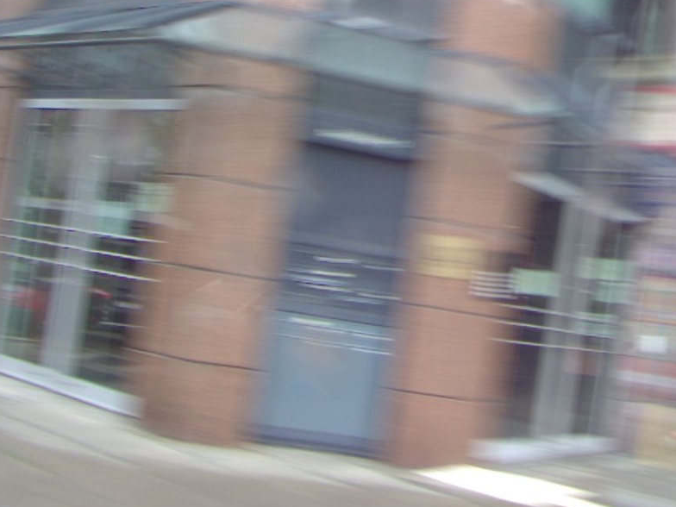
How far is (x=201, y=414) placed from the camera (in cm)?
665

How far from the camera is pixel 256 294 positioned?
672cm

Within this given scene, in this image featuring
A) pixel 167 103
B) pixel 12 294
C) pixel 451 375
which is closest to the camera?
pixel 451 375

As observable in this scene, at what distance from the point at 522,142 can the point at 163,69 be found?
2.80 m

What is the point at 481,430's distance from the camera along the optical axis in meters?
6.87

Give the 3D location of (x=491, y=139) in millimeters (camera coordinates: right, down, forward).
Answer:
(1207, -876, 6726)

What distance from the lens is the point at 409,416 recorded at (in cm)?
662

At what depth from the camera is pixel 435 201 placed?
22.1 ft

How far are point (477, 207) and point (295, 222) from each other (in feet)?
4.65

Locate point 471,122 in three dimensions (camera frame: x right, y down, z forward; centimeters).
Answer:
(105, -100, 672)

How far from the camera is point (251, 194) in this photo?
264 inches

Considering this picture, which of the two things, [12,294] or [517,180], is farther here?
[12,294]

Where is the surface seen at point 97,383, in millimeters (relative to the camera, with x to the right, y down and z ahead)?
(-2360, 1285, 9315)

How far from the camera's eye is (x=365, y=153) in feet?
22.2

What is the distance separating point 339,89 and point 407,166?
77 centimetres

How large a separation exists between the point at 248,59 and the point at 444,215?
5.84 ft

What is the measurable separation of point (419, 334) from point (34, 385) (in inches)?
144

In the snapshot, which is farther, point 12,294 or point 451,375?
point 12,294

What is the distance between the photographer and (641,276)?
350 inches

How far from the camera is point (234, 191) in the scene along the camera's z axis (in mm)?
6713

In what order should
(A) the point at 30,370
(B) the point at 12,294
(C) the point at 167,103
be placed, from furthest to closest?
1. (B) the point at 12,294
2. (A) the point at 30,370
3. (C) the point at 167,103

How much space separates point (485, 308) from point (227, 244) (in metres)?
2.03

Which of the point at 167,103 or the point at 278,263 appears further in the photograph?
the point at 167,103
